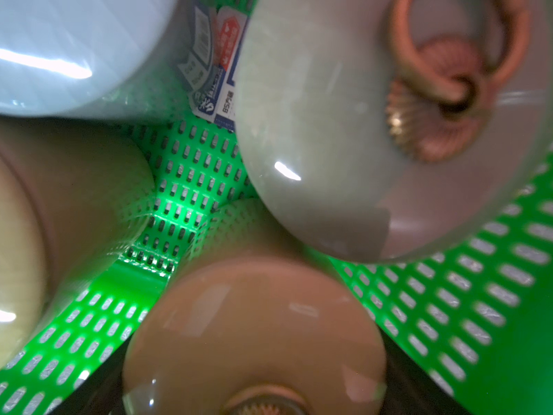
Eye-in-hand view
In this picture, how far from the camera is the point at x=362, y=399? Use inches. 2.7 in
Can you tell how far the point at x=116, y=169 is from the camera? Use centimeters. 9.6 cm
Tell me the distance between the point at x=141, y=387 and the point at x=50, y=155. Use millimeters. 67 mm
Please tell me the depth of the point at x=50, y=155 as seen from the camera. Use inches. 2.5 in
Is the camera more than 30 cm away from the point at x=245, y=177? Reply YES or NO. NO
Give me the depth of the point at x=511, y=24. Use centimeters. 4.5 cm
